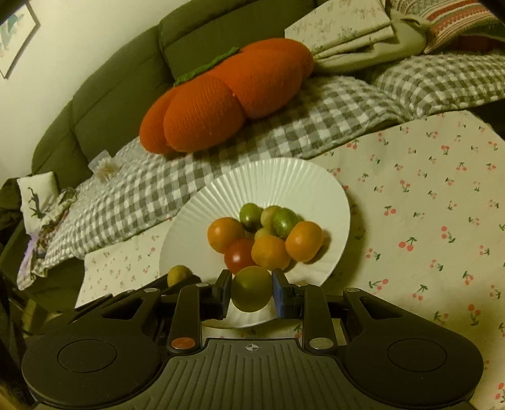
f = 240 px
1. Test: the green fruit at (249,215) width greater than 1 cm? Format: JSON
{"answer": true}
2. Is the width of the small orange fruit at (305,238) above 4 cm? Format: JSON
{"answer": false}
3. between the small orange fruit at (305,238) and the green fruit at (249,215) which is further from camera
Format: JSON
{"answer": "green fruit"}
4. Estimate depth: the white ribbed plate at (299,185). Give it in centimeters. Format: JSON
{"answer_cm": 25.3}
